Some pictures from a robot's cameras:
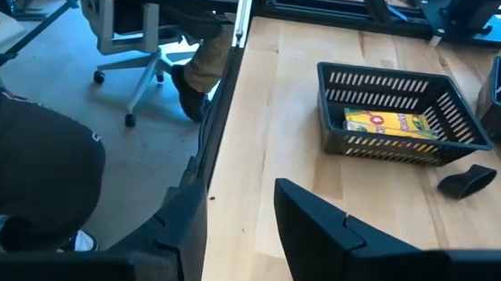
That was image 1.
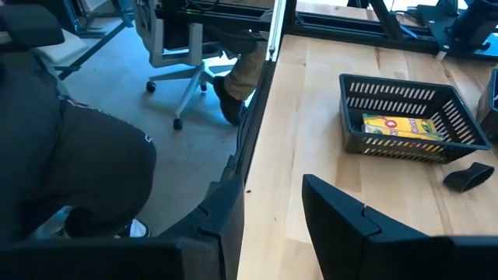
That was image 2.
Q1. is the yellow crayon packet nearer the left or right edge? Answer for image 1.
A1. right

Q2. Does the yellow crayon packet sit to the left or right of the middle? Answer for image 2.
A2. right

